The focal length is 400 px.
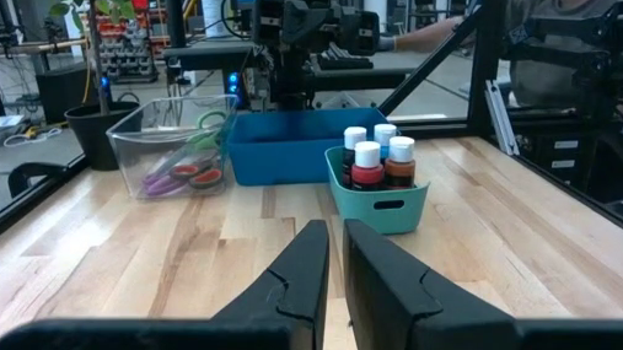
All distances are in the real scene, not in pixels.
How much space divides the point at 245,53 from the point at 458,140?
663 millimetres

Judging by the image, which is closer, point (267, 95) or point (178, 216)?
point (178, 216)

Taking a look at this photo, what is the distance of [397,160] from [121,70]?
463.0 cm

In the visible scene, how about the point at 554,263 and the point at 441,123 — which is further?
the point at 441,123

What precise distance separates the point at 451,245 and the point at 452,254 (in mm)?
19

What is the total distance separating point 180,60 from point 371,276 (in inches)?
47.87

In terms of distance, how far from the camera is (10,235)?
1.539 feet

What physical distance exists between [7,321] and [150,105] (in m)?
0.42

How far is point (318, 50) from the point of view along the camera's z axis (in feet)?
1.90

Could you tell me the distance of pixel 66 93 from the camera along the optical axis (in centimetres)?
390.6

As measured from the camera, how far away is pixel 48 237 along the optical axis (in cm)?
46.4

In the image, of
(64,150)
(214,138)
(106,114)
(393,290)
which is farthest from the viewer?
(64,150)

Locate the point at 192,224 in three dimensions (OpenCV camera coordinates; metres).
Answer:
(-0.147, 0.061, 0.488)

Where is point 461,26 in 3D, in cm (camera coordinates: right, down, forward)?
(26.4, -26.2, 69.9)

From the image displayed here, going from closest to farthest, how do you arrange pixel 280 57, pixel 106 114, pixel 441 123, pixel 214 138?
pixel 214 138 < pixel 106 114 < pixel 280 57 < pixel 441 123

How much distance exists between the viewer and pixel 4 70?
419.4cm

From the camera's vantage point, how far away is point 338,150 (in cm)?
55.1

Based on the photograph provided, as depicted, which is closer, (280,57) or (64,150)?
(280,57)

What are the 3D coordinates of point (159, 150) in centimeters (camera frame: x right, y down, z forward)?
(-20.2, -3.3, 51.9)

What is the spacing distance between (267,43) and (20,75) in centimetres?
470.2

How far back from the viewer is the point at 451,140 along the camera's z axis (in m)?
0.75

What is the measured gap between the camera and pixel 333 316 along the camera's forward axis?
0.34 m

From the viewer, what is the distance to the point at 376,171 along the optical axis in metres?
0.43
